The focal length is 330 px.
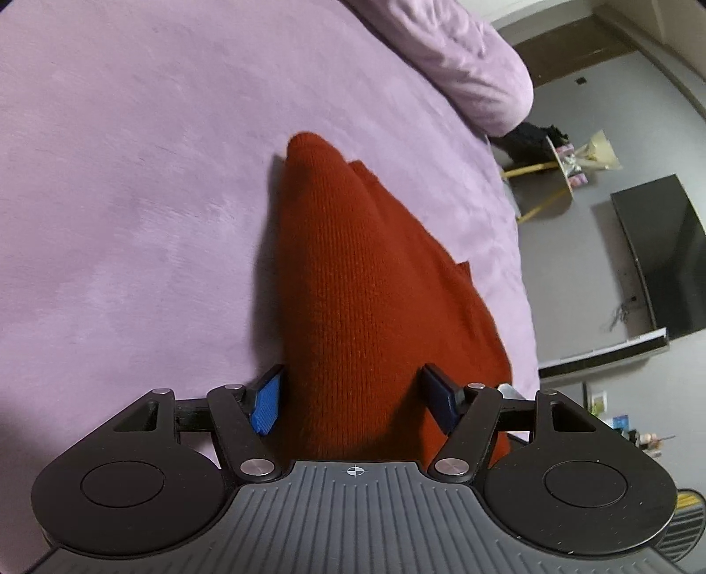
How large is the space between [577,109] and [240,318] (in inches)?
116.44

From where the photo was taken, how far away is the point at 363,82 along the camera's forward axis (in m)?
0.340

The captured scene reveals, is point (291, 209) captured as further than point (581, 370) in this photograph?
No

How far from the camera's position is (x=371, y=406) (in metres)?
0.130

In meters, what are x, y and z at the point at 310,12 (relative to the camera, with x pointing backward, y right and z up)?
(-0.312, -0.056, 0.364)

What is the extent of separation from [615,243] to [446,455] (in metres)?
2.152

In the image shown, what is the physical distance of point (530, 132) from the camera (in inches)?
74.43

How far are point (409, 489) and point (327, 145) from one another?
18.7cm

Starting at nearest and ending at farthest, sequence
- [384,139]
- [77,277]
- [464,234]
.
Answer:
[77,277], [384,139], [464,234]

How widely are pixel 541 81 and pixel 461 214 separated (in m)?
3.004

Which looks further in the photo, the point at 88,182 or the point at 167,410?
the point at 88,182

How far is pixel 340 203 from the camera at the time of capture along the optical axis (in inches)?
6.33

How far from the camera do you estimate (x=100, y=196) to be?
116 mm

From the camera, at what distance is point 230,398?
91 millimetres

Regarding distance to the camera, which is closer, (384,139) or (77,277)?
(77,277)

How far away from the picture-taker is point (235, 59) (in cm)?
19.8

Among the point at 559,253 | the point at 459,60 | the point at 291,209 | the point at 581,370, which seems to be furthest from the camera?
the point at 559,253

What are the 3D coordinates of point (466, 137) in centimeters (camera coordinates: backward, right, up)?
(-60.1, 23.3, 31.9)

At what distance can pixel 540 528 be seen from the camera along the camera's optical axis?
0.128 ft

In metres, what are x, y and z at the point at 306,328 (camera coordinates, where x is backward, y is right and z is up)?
(-0.136, -0.019, -0.015)

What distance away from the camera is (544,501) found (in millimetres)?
45

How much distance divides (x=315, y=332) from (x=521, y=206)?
231.8 centimetres

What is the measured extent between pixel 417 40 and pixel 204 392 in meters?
0.642
